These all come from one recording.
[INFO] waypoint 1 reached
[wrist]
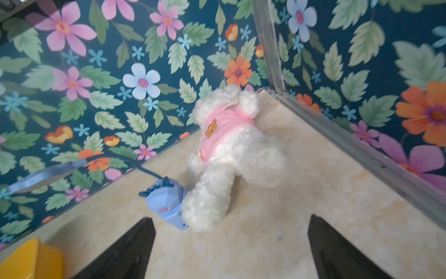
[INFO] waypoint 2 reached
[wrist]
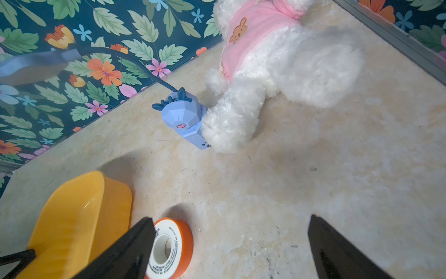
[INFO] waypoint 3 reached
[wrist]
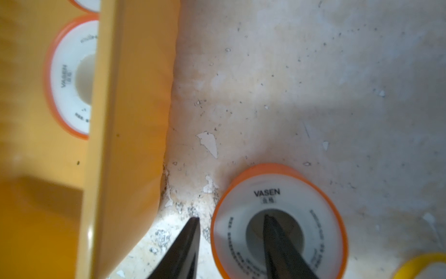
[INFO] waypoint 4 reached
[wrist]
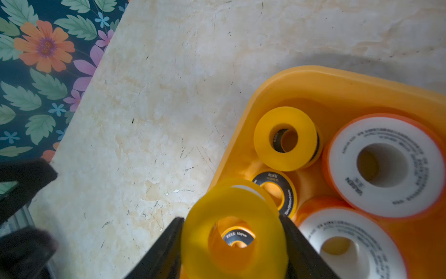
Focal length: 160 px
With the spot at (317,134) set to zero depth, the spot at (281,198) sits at 1.0 inches.
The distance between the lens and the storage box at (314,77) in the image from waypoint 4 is 5.4 inches.
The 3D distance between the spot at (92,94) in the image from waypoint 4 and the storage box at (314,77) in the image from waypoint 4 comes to 18.2 inches.
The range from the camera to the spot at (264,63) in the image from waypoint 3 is 4.2 inches.
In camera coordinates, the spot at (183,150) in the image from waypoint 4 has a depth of 10.0 inches.
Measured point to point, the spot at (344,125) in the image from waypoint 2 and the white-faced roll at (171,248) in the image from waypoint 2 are 11.3 inches apart.
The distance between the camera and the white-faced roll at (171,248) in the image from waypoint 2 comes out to 9.3 inches.
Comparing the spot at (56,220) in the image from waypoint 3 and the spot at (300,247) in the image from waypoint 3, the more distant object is the spot at (56,220) in the image from waypoint 3.
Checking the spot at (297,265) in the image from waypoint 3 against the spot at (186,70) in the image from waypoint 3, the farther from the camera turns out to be the spot at (186,70) in the image from waypoint 3.
